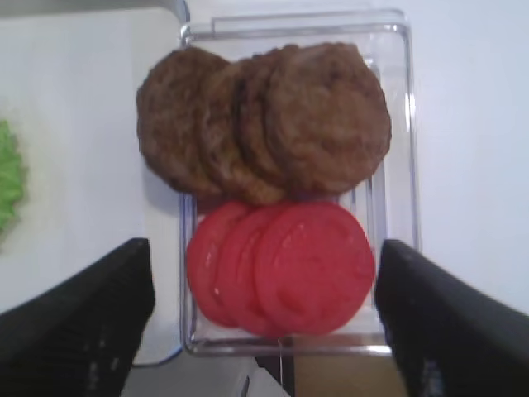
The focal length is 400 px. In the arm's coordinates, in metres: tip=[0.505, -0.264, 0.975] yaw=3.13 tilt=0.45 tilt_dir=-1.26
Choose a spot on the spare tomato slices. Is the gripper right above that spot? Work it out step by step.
Spare tomato slices: pixel (285, 265)
Spot straight below the gripper: (292, 238)
Offset right in the picture ≈ -0.004 m
Offset up in the picture ≈ -0.015 m
Picture right, in the arm's axes = (cos(yaw), sin(yaw)) = (cos(3.13), sin(3.13)) = (-1.000, 0.012)
Picture up, in the arm's axes = (-sin(yaw), cos(yaw)) = (-0.012, -1.000)
Move = offset right × picture right + offset up × picture up = -0.004 × (-1.000, 0.012) + (-0.015) × (-0.012, -1.000) = (0.004, 0.015) m
Target = tip + move = (0.505, -0.264) + (0.004, 0.015) = (0.509, -0.249) m
Distance to move = √(0.004² + 0.015²) = 0.016 m
Lined up (within 0.02 m)? 0.016 < 0.02, so yes
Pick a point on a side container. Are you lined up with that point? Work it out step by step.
Side container: pixel (397, 125)
Spot straight below the gripper: (292, 238)
Offset right in the picture ≈ 0.065 m
Offset up in the picture ≈ 0.073 m
Picture right, in the arm's axes = (cos(yaw), sin(yaw)) = (cos(3.13), sin(3.13)) = (-1.000, 0.012)
Picture up, in the arm's axes = (-sin(yaw), cos(yaw)) = (-0.012, -1.000)
Move = offset right × picture right + offset up × picture up = 0.065 × (-1.000, 0.012) + 0.073 × (-0.012, -1.000) = (-0.066, -0.072) m
Target = tip + move = (0.505, -0.264) + (-0.066, -0.072) = (0.439, -0.336) m
Distance to move = √((-0.066)² + (-0.072)²) = 0.098 m
Lined up (within 0.02 m)? 0.098 ≥ 0.02, so no
